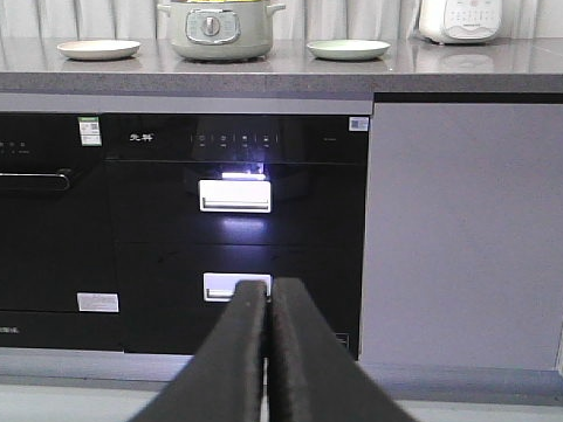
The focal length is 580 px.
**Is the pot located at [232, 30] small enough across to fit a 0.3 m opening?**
yes

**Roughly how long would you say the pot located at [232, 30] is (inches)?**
It's about 9.2 in long.

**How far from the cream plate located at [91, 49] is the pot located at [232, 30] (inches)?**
13.6 in or so.

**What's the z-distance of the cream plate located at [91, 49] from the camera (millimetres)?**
It's 1367 mm away.

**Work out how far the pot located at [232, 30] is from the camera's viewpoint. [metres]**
Approximately 1.282 m.

